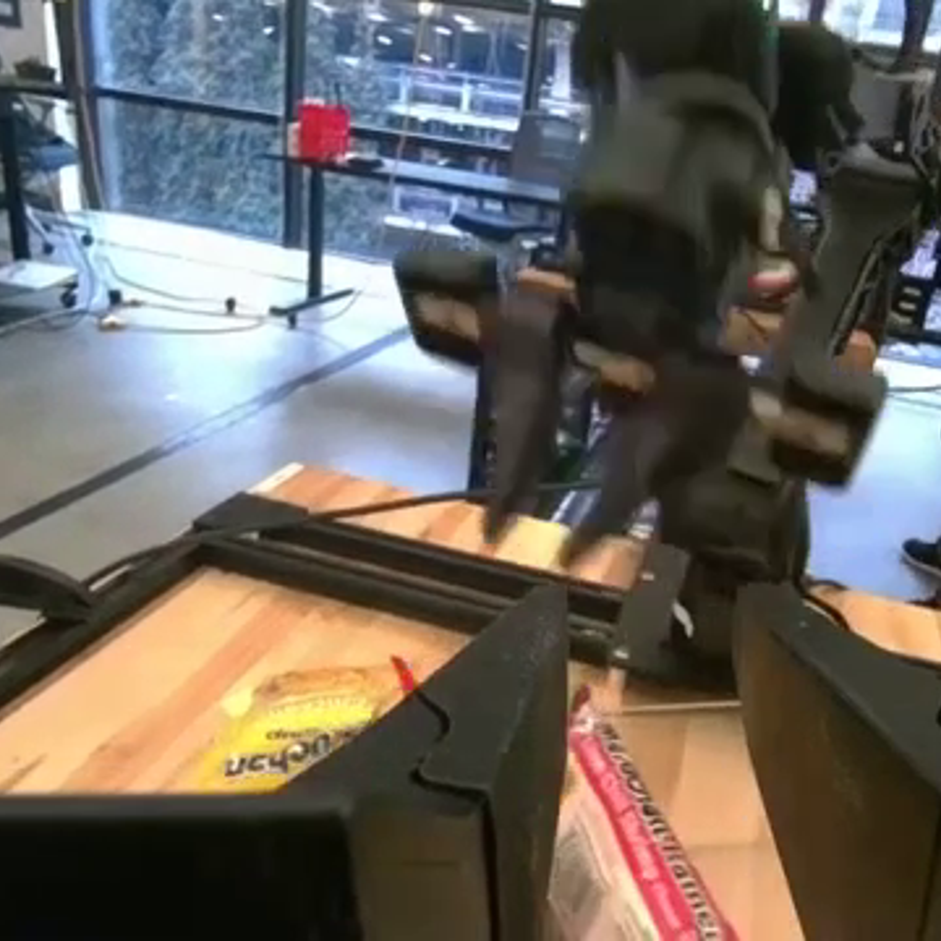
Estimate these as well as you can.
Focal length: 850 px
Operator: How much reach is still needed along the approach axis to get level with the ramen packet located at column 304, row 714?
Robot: approx. 249 mm
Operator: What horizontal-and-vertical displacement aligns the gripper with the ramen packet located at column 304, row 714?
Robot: left: 147 mm, then down: 192 mm
